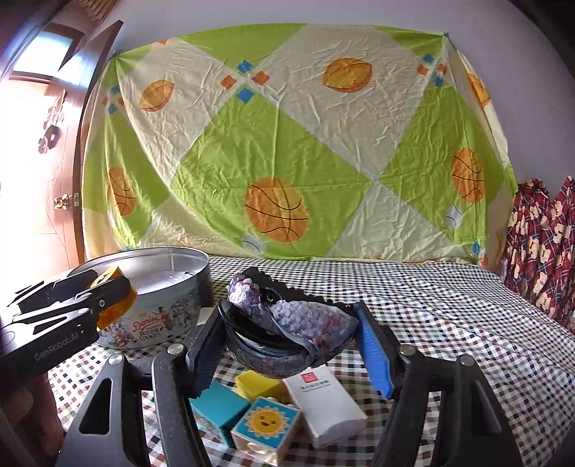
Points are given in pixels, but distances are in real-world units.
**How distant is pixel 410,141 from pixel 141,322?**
646 mm

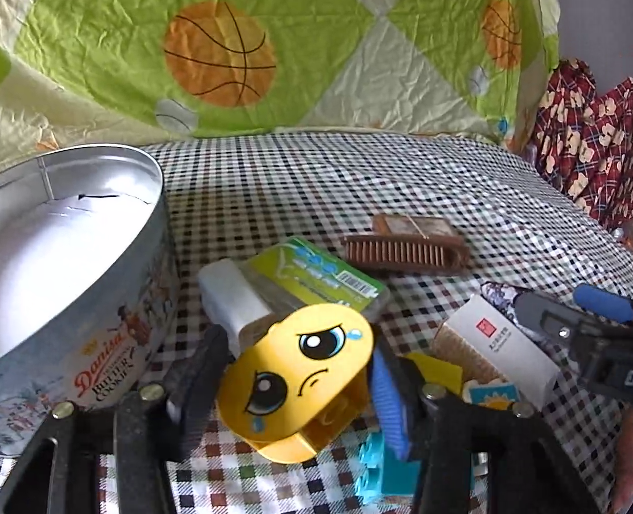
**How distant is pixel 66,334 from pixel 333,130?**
483 mm

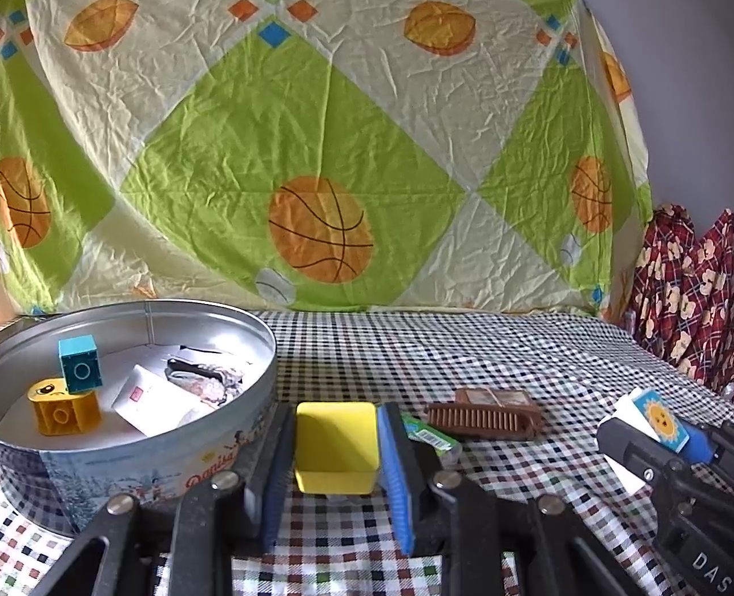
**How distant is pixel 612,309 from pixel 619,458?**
699 mm

